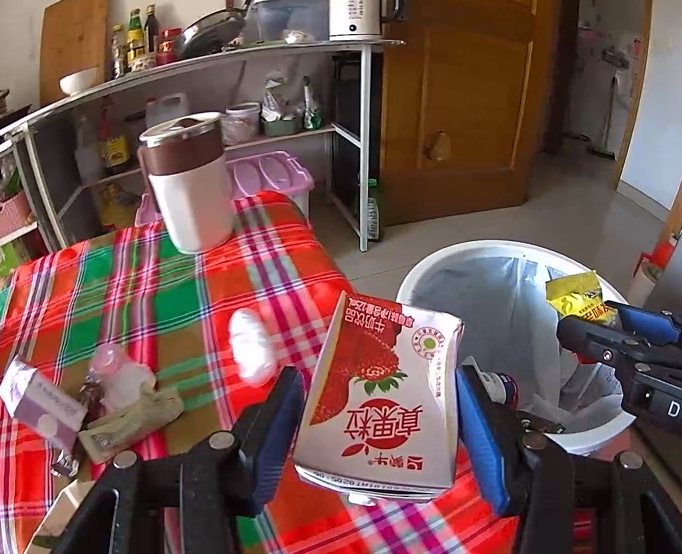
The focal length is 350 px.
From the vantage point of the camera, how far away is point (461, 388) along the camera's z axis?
0.10 metres

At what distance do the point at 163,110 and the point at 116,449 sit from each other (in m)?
1.12

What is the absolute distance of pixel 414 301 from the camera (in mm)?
288

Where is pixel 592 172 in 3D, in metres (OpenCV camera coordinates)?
(1.972, -0.858, 2.109)

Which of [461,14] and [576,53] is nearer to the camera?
[461,14]

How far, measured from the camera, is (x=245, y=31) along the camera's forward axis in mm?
931

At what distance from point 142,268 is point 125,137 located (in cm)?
94.8

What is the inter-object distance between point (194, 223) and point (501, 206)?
1.48m

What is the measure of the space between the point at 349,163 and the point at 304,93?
0.32m

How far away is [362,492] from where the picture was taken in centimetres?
9.3

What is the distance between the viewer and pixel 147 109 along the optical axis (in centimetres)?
94.1

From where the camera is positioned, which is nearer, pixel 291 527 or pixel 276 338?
pixel 291 527

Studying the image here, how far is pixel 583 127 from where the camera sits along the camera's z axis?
2.39m

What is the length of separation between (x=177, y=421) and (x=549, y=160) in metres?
2.83

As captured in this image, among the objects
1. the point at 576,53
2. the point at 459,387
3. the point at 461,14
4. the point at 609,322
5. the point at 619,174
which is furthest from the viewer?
the point at 576,53

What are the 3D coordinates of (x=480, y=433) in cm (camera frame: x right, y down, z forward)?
(3.6, 4.2, 8.0)

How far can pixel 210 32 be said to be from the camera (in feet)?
2.35

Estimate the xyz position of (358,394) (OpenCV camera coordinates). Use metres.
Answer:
(0.005, 0.038, 0.107)

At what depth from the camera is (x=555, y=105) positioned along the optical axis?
214.8cm

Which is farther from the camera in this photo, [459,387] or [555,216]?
[555,216]

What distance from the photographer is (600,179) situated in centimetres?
200.4

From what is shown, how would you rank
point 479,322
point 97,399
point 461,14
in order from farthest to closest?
1. point 461,14
2. point 479,322
3. point 97,399

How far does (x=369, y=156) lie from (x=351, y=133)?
16.0 cm
